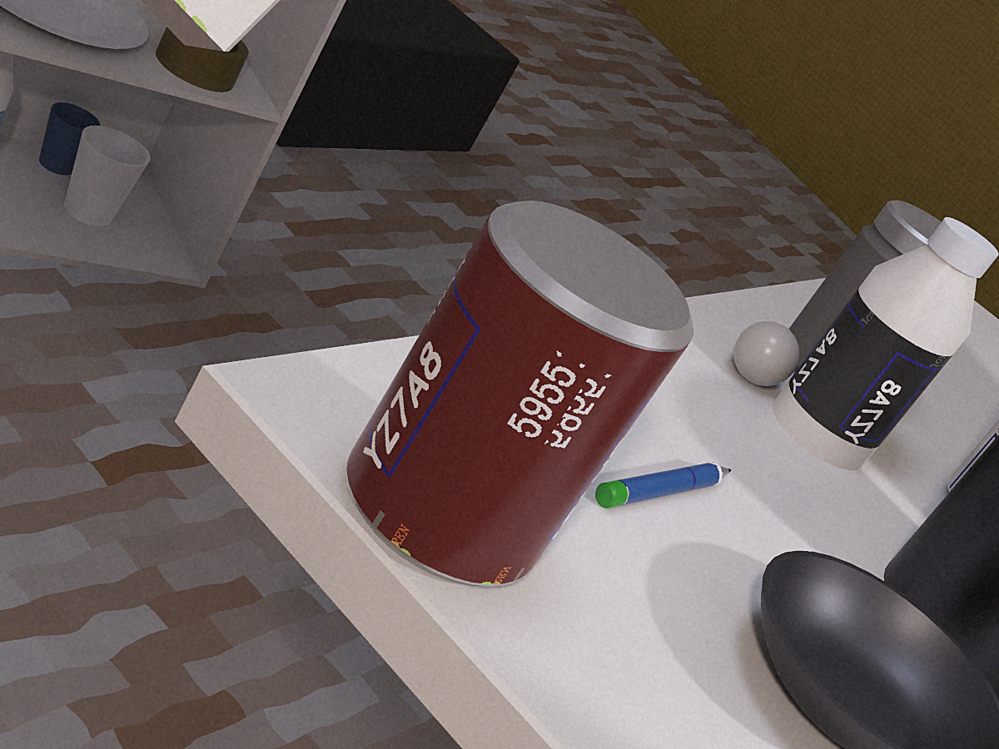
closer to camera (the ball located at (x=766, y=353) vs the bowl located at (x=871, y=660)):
the bowl
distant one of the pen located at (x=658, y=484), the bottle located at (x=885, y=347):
the bottle
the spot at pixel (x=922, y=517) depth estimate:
27.8 inches
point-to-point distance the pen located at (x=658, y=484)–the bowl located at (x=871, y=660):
4.2 inches
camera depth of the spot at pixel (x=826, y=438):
27.3 inches
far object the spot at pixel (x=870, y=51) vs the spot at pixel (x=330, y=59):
the spot at pixel (x=870, y=51)
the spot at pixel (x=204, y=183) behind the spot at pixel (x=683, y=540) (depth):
54.0 inches
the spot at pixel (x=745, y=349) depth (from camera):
28.3 inches
